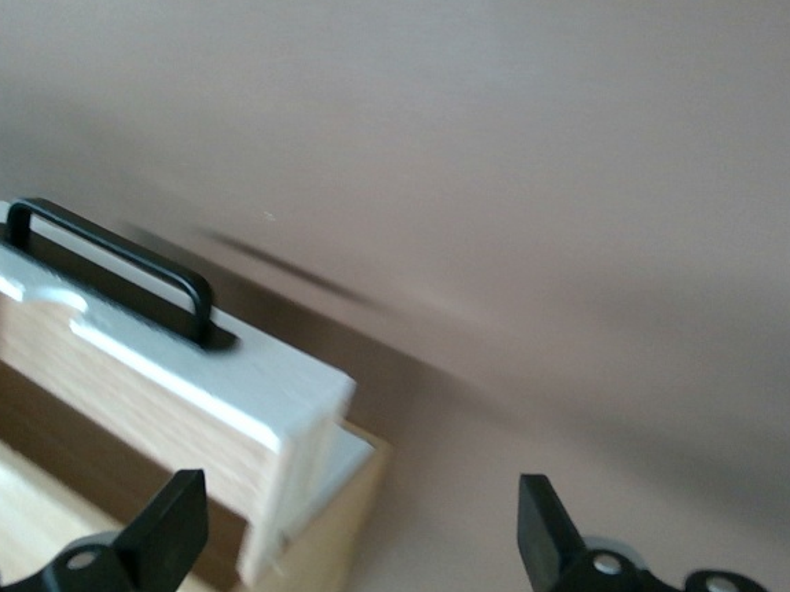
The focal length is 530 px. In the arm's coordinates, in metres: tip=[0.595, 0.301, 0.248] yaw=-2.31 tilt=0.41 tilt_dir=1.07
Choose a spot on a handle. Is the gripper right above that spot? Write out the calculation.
Handle: at (168, 271)
Spot straight below the gripper: (511, 310)
Offset right in the image ~ -0.164 m
Offset up in the image ~ 0.043 m
Image right, in the arm's axes = (cos(yaw), sin(yaw)) = (cos(-2.31), sin(-2.31)) = (-0.674, -0.739)
Image up, in the arm's axes = (-sin(yaw), cos(yaw)) = (0.739, -0.674)
Move = offset right * image right + offset up * image up = -0.164 * (-0.674, -0.739) + 0.043 * (0.739, -0.674) = (0.142, 0.092) m
New position = tip + move = (0.595, 0.301) + (0.142, 0.092) = (0.737, 0.393) m
Distance to move = sqrt(0.142**2 + 0.092**2) = 0.169 m
Lined up (within 0.02 m)? 0.169 >= 0.02, so no
